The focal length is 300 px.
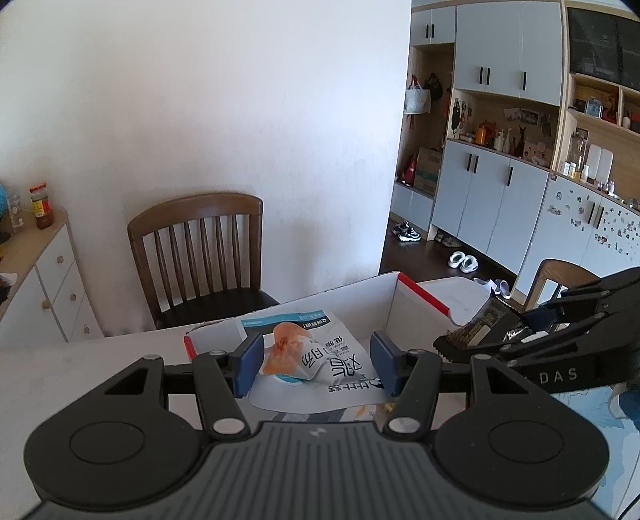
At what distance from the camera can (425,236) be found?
8.955ft

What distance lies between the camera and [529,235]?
1.720 metres

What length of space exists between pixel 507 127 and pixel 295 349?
269.0 cm

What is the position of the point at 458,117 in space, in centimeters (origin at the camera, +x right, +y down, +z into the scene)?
(123.1, -129.2, 216.3)

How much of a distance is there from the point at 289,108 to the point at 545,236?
5.939 ft

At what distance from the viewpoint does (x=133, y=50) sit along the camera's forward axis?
594 mm

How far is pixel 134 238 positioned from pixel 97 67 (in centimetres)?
57.2

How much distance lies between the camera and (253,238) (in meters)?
1.022

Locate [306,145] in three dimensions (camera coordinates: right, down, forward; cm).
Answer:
(-3.8, -43.3, 100.9)

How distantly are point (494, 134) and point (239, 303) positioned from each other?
2.416 metres

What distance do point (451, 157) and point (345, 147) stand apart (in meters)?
1.617

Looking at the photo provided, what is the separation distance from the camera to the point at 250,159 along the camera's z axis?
3.113 ft

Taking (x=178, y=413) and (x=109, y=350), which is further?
(x=109, y=350)

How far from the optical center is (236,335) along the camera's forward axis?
284mm

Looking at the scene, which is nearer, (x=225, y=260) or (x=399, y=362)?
(x=399, y=362)

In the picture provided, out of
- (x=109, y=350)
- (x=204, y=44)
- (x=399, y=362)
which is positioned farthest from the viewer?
(x=204, y=44)

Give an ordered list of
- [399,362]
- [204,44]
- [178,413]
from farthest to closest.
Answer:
[204,44], [178,413], [399,362]

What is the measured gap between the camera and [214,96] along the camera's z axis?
2.594ft

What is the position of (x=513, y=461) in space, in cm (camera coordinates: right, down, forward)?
(3.9, 3.9, 4.0)

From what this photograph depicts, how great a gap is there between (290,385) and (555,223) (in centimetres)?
212.0

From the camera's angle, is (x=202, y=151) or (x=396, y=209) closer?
(x=202, y=151)

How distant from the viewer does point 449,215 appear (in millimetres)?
2397

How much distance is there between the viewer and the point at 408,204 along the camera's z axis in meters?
2.852
